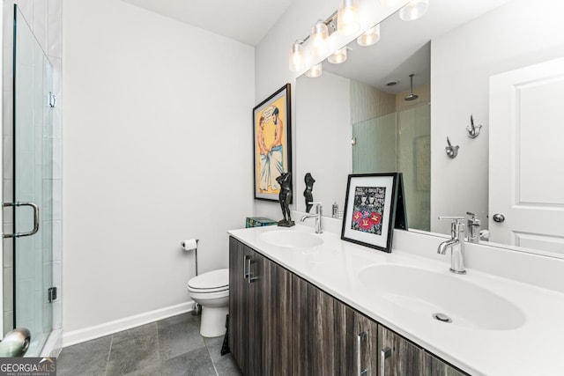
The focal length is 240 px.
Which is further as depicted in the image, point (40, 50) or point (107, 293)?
point (107, 293)

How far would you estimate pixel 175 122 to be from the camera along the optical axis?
216 cm

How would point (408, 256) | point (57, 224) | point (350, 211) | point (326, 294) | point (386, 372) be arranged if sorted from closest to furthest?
point (386, 372), point (326, 294), point (408, 256), point (350, 211), point (57, 224)

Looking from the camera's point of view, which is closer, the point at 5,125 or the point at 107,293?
the point at 5,125

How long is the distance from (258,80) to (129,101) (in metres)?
1.19

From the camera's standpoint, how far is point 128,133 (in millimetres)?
1971

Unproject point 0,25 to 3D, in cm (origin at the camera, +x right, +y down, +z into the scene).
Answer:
(-108, -63, 94)

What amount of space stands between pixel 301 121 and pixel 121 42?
1569 mm

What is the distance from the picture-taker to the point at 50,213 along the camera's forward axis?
1681 mm

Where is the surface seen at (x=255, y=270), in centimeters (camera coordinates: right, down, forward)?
(-14, 43, 127)

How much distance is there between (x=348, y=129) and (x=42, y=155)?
1948 mm

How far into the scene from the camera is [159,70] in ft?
6.86

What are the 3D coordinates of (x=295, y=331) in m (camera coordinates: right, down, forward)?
(0.05, 0.55, 0.94)

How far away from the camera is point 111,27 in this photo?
6.24 feet

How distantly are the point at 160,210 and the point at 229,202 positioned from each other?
622 mm

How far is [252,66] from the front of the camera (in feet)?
8.40

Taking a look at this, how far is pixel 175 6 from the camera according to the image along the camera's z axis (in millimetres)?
1989

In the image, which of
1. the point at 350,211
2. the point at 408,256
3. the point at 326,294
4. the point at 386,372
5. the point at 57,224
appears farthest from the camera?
the point at 57,224

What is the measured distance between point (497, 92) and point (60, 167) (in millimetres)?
2492

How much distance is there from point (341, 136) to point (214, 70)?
1525 mm

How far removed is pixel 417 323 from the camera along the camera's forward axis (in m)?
0.57

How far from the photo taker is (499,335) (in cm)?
51
